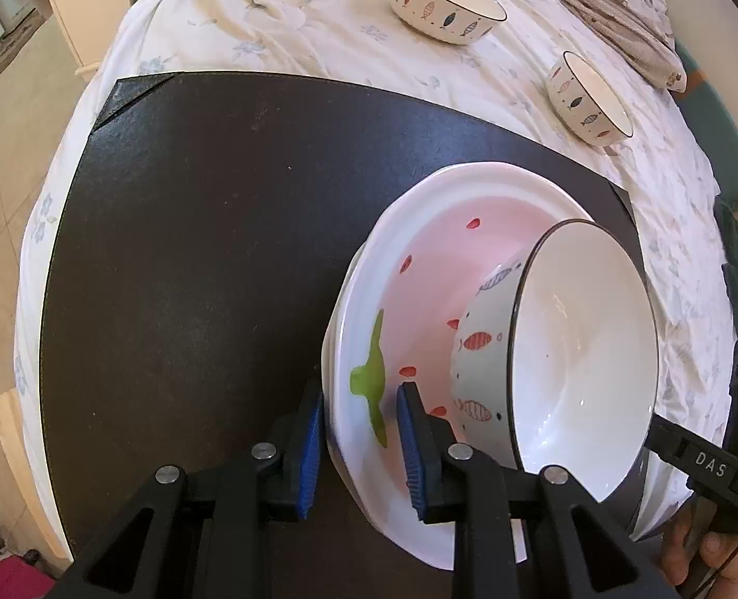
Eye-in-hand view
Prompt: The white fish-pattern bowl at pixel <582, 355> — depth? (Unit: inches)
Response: approximately 5.5 inches

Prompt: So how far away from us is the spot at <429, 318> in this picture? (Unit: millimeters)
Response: approximately 137 millimeters

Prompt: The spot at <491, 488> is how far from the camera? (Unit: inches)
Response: approximately 2.4 inches

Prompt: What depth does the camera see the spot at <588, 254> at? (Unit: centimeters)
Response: approximately 11.9 centimeters

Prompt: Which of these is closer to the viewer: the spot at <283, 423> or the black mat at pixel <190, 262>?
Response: the spot at <283, 423>

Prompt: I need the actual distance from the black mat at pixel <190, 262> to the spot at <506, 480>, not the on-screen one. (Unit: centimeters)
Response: approximately 15.0 centimeters

